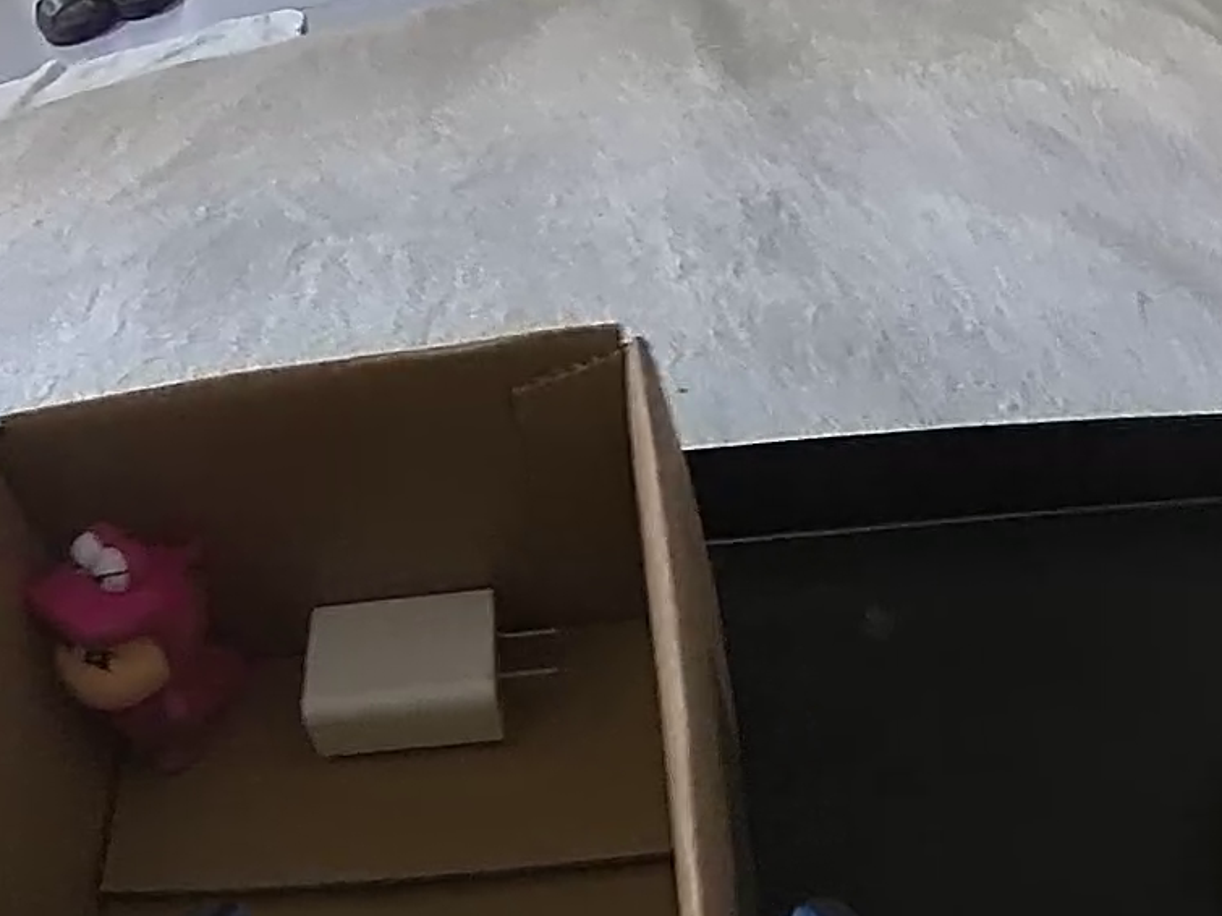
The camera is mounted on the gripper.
Measure the width of the white charger from the image.
4.7 centimeters.
Point to the open cardboard box.
(687, 688)
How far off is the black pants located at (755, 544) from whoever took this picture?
Not in this picture.
distance camera the pink figurine
26.4 centimeters.
